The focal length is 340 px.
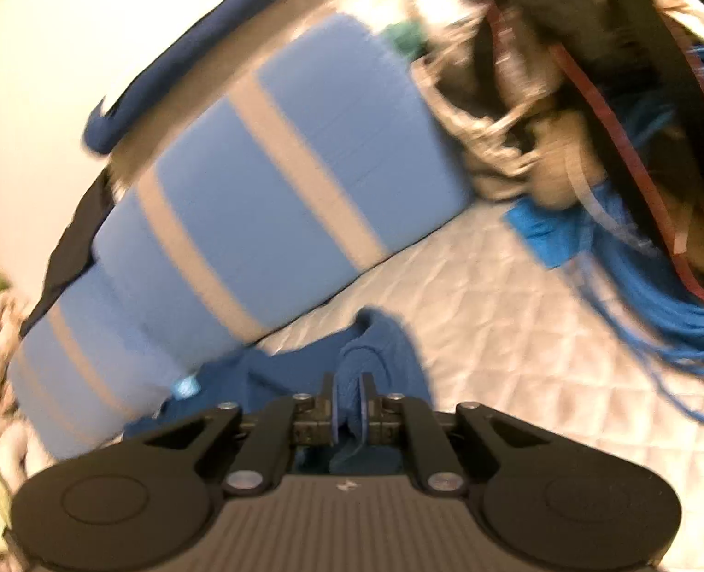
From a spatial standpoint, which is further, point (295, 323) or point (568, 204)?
point (295, 323)

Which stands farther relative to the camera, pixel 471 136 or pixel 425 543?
pixel 471 136

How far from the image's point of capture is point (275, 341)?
50.5cm

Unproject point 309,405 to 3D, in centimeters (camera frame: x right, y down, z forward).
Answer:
(-1.3, 3.6, 9.9)

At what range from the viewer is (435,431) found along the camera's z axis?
76 mm

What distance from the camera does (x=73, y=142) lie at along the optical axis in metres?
0.590

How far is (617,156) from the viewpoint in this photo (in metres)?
0.211

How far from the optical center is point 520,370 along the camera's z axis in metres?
0.267

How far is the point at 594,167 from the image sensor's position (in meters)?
0.252

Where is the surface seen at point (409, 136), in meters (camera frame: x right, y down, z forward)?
(0.072, -0.185, 0.396)

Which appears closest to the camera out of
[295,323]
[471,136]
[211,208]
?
[471,136]

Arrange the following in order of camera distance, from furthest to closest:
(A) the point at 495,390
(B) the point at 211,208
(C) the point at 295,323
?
(C) the point at 295,323, (B) the point at 211,208, (A) the point at 495,390

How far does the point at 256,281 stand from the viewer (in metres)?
0.471

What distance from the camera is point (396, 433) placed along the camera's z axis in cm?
8.9

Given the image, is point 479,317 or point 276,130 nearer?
point 479,317

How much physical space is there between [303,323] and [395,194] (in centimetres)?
21.9

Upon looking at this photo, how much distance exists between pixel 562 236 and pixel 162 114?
606 millimetres

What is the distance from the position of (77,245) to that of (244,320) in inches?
15.19

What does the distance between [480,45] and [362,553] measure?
0.422m

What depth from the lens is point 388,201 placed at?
43.0 centimetres

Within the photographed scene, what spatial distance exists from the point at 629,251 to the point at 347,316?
32.8cm

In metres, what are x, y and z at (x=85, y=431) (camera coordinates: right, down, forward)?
(-0.622, 0.335, 0.575)

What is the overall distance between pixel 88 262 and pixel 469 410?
0.675m
